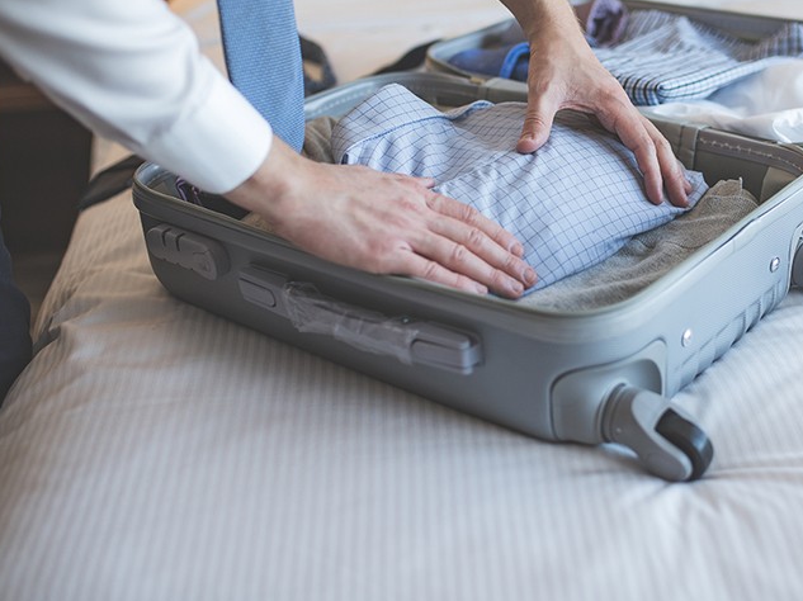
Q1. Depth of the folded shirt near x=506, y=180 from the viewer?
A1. Looks like 102.7 centimeters.

